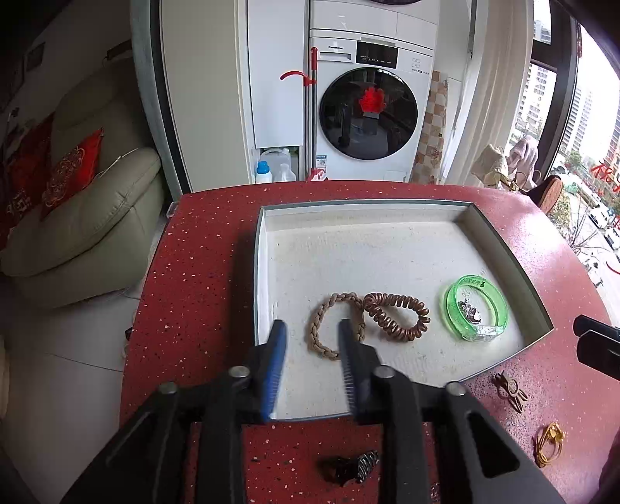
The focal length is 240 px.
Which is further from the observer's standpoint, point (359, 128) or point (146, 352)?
point (359, 128)

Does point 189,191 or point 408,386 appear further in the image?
point 189,191

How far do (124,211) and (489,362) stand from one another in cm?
84.9

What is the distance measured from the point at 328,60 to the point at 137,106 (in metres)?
0.900

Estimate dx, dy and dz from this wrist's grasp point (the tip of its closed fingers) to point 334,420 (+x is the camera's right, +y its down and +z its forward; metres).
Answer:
(0.016, 0.080, 0.020)

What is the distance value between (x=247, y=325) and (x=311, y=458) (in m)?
0.126

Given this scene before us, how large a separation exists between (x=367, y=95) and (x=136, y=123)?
1.086 metres

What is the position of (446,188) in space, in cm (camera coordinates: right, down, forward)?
(24.6, -14.1, 37.4)

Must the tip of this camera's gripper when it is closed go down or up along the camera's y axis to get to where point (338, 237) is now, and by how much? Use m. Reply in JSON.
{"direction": "up", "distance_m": 0.066}

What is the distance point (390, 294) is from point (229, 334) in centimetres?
14.9

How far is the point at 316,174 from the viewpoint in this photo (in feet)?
3.297

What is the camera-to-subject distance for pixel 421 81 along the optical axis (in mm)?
809

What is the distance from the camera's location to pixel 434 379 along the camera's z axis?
165mm

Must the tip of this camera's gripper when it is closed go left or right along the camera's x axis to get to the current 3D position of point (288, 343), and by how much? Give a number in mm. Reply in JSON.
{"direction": "left", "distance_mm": 20}

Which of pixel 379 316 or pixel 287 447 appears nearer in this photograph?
pixel 287 447

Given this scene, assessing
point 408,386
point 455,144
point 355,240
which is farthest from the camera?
point 455,144

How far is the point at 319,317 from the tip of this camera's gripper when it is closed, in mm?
72

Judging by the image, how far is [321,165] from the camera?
115.1 centimetres

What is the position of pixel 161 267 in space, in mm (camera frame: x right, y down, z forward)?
(-180, 3, 244)

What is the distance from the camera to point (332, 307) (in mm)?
211

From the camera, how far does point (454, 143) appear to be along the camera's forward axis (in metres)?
1.130

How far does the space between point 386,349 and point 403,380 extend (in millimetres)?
116

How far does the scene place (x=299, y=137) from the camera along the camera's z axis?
106.5 cm

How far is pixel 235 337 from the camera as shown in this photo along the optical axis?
19.6 centimetres

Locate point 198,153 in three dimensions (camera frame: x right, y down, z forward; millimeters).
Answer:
(-427, -419, 754)

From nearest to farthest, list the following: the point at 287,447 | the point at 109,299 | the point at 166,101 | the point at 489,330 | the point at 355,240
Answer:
the point at 287,447 < the point at 489,330 < the point at 355,240 < the point at 166,101 < the point at 109,299

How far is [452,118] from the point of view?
3.546ft
